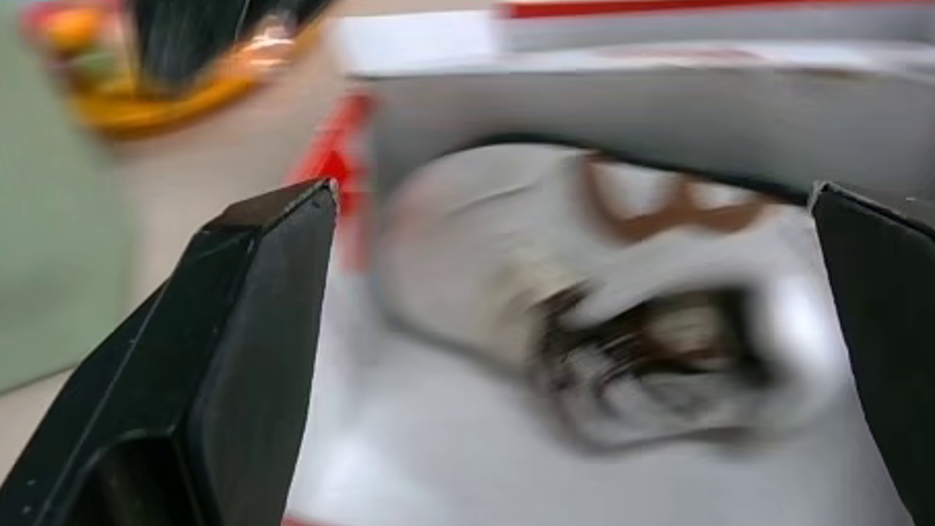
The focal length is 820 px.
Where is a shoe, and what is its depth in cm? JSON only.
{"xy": [659, 300], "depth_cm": 22.1}
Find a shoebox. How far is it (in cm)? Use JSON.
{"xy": [438, 496], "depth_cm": 25.1}
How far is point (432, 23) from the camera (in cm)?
33.8
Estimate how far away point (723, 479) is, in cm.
22.7
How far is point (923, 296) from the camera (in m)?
0.077
